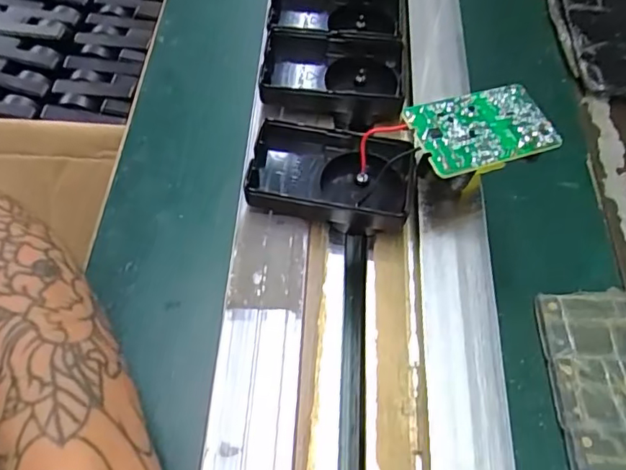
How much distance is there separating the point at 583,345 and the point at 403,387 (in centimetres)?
11.5

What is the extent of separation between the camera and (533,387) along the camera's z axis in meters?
0.27

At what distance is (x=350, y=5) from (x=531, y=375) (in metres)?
0.22

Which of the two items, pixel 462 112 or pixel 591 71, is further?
pixel 591 71

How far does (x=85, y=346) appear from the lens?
20.5 centimetres

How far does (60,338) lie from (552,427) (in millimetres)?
221

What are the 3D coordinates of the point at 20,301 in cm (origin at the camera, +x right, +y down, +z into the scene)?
(-11.2, 2.5, 21.2)

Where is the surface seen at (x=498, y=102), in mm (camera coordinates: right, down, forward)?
(82, -58, 244)

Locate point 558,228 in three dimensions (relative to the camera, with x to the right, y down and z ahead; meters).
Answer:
(0.143, -0.004, 0.322)

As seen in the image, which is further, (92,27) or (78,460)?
(92,27)

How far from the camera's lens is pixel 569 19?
1.282ft

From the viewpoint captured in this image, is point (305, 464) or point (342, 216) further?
point (342, 216)

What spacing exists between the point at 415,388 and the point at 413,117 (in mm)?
110

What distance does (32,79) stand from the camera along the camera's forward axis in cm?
43.4

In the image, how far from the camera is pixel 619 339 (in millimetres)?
276

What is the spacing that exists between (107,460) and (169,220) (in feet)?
0.55

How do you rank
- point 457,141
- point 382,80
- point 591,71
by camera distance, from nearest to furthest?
point 457,141 < point 382,80 < point 591,71

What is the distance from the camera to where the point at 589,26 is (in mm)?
387

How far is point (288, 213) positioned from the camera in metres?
0.24

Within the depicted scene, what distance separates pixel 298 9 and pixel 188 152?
0.353ft

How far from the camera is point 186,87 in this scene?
36.6cm

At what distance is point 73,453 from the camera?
0.536 ft

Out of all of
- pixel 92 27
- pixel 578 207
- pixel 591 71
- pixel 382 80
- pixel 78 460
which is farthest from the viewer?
pixel 92 27
